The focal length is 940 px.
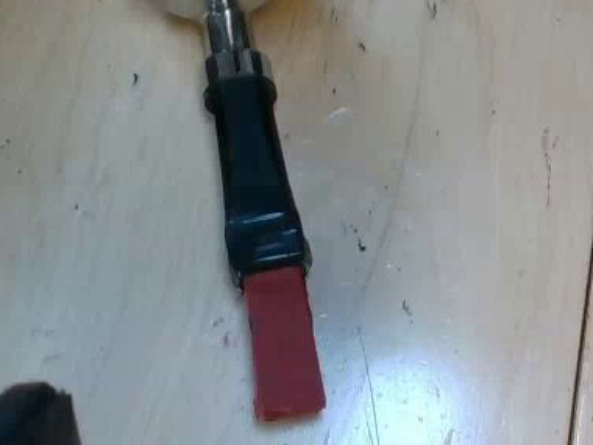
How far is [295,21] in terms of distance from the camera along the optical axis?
1.179ft

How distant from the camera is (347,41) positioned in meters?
0.356

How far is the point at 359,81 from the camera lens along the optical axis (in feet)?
1.151

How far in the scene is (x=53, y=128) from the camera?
347 millimetres

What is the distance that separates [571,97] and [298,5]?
0.355ft

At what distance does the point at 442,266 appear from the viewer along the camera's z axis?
32.8cm

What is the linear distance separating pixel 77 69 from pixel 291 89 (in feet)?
0.257

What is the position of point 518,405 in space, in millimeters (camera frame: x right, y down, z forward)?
(74, 61, 312)

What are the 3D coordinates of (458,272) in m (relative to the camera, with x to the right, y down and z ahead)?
(0.056, 0.017, 0.327)

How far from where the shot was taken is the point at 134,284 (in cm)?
32.9

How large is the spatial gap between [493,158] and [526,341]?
68mm

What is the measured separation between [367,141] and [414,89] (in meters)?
0.027

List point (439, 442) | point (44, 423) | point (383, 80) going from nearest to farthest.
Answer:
point (44, 423)
point (439, 442)
point (383, 80)

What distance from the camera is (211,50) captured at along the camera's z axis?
334mm

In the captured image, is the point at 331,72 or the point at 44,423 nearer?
the point at 44,423

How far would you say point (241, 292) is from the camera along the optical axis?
1.071 ft

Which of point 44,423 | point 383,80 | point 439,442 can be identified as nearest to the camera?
point 44,423

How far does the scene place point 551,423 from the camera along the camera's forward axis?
31.0 cm

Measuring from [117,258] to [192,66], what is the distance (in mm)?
77

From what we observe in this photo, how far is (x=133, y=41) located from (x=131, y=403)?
134 mm

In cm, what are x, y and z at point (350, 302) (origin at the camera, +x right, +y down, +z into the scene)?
(1.9, 2.7, 32.5)

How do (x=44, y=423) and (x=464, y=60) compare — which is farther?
(x=464, y=60)

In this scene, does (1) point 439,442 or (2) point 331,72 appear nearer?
(1) point 439,442
